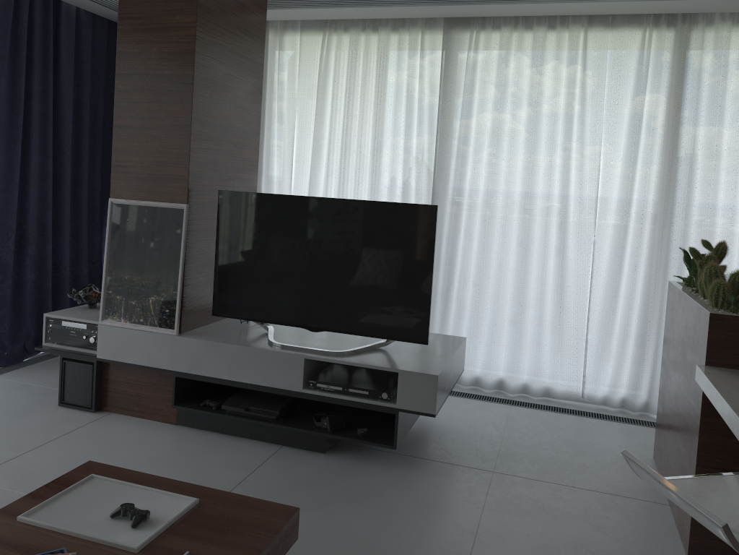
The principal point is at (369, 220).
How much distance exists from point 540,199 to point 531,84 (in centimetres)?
78

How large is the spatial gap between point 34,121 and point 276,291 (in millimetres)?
2345

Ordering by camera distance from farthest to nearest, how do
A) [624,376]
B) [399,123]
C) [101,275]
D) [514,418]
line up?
1. [101,275]
2. [399,123]
3. [624,376]
4. [514,418]

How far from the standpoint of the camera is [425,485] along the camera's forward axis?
2944 millimetres

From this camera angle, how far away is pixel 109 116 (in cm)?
520

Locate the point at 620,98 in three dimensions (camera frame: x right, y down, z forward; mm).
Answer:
(1623, -788, 4127)

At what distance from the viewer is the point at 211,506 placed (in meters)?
1.97

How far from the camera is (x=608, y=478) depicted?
10.3 feet

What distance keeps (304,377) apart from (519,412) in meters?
1.59

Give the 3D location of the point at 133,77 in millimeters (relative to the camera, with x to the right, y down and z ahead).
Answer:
(-1294, -781, 3490)

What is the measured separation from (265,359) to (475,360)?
178 cm

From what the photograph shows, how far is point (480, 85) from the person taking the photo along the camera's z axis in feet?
14.4

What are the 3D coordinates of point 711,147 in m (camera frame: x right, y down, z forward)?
(2.12, -0.45, 3.95)

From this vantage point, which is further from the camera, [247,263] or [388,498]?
[247,263]

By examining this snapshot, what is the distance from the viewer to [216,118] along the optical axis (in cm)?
362

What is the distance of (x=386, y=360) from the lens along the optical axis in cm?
318

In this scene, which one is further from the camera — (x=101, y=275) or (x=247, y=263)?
(x=101, y=275)

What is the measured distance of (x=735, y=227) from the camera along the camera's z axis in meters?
3.97

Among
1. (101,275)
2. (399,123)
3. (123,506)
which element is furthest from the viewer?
(101,275)

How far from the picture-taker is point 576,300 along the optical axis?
426 centimetres

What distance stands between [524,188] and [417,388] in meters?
1.84

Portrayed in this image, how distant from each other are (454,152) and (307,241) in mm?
1578

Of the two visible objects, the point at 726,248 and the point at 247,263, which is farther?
the point at 247,263
